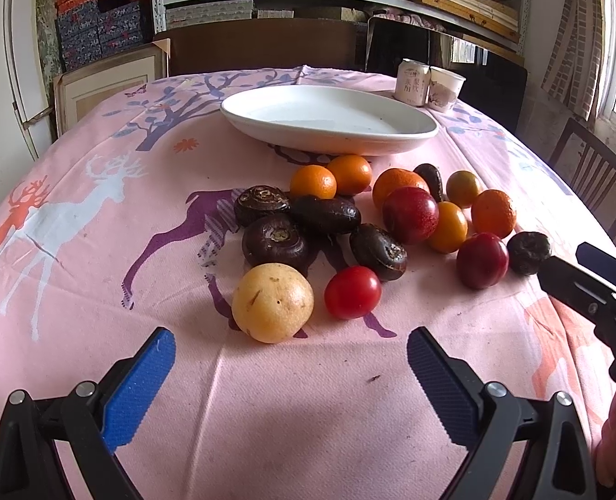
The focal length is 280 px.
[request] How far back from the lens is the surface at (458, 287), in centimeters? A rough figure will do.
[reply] 18 centimeters
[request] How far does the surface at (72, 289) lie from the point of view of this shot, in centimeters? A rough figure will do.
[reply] 15 centimeters
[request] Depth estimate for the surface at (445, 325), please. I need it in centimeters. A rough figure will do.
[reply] 16 centimeters
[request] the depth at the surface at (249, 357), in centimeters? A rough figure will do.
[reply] 14 centimeters
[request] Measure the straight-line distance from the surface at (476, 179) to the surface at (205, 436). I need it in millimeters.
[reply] 292 millimeters
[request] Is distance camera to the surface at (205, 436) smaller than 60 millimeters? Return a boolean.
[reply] False
